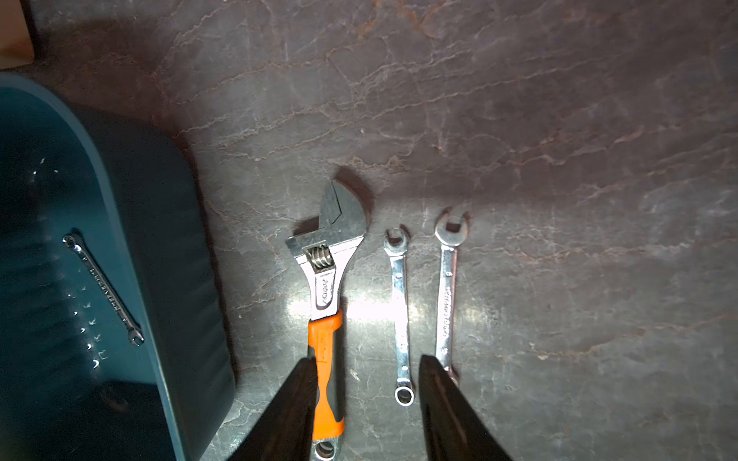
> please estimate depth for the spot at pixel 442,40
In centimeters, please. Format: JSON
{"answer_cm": 14.4}
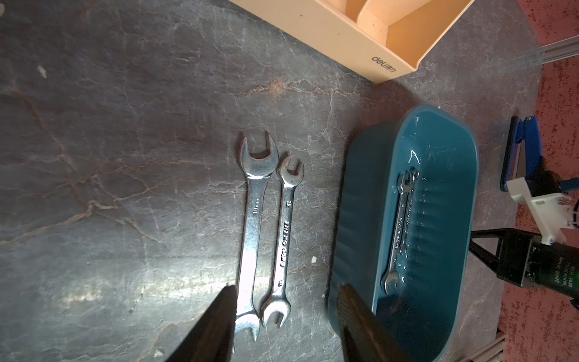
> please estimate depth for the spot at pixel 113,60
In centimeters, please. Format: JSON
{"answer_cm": 12.4}
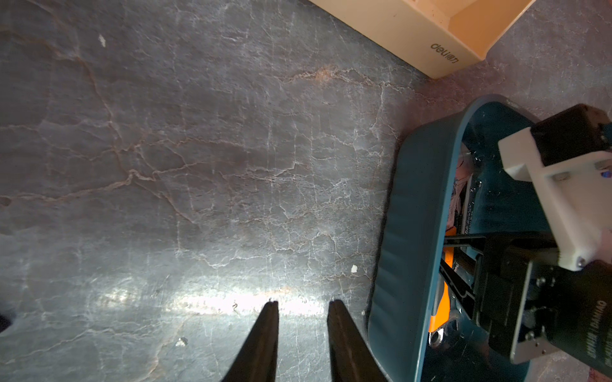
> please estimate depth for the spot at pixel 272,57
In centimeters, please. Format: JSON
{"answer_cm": 16.0}
